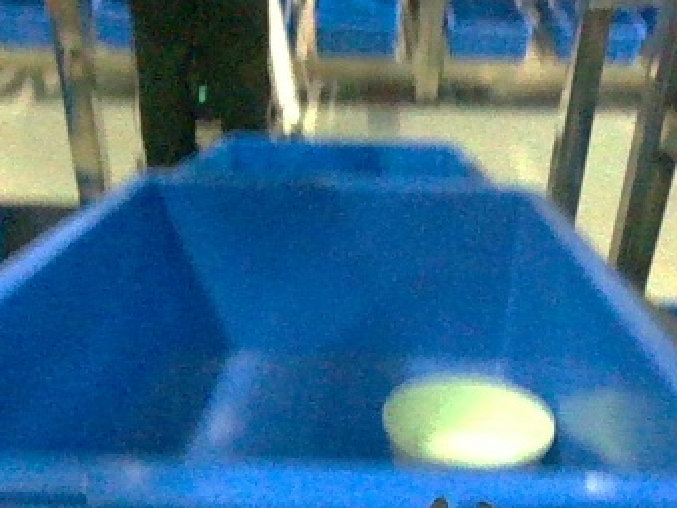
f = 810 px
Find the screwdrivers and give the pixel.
not in frame
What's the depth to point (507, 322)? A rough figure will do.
74 centimetres
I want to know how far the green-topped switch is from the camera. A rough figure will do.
not in frame
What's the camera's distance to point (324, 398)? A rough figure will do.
69 centimetres
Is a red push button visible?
no
